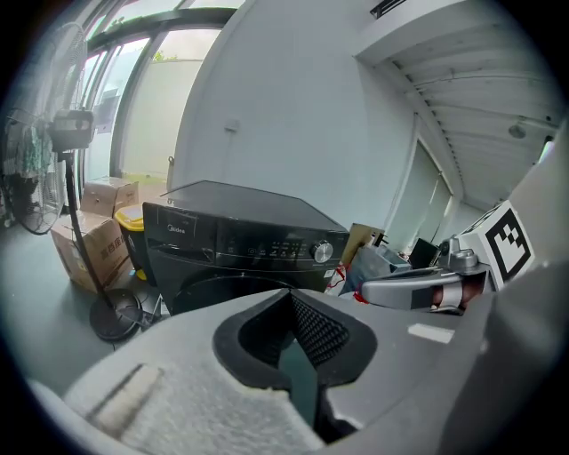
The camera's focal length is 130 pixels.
<question>What distance is the point at (269, 119) from the camera at? Roughly is fine. Answer in a sentence.</question>
<answer>Seen from the camera, the point at (269, 119) lies at a depth of 31 inches.</answer>
<question>In this picture, how far from the camera is the point at (396, 235)? Roughly is fine. Answer in a sentence.</question>
<answer>The distance from the camera to the point at (396, 235) comes out to 66 inches.</answer>
<question>The point at (197, 235) is how far from the camera? Roughly is fine. Answer in a sentence.</question>
<answer>The point at (197, 235) sits 11 inches from the camera.</answer>
<question>how far between the point at (351, 228) and the point at (197, 235)
Roughly is fine. Answer in a sentence.</question>
<answer>The point at (197, 235) lies at a distance from the point at (351, 228) of about 54 inches.</answer>
<question>Tell me the distance between the point at (378, 224) and the point at (269, 119). Roughly is fine. Answer in a sentence.</question>
<answer>The direct distance between the point at (378, 224) and the point at (269, 119) works out to 62 inches.</answer>
<question>Along the viewing direction, how far away is the point at (378, 224)? Roughly is fine. Answer in a sentence.</question>
<answer>The depth of the point at (378, 224) is 57 inches.</answer>
